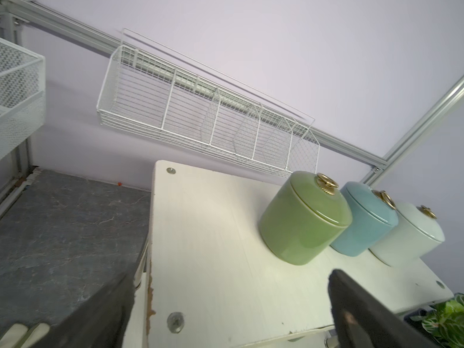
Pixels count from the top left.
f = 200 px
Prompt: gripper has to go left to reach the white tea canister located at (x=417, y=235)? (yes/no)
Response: no

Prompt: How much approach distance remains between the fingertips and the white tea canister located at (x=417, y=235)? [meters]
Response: 0.142

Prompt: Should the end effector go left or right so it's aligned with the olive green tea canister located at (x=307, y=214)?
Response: right

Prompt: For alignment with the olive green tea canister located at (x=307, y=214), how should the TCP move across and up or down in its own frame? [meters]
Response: right: 0.081 / down: 0.039

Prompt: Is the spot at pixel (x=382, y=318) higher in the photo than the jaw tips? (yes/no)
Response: no

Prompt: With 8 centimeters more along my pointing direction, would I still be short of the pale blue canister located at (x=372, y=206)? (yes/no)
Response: yes

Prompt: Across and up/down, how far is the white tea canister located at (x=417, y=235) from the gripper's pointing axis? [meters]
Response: right: 0.263 / down: 0.112

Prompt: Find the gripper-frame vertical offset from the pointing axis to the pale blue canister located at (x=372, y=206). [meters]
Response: down: 0.064

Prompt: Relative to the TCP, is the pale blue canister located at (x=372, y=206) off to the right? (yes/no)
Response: yes

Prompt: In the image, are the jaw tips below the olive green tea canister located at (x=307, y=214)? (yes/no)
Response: yes

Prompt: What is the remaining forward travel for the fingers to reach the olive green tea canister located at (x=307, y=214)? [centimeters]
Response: 9.5

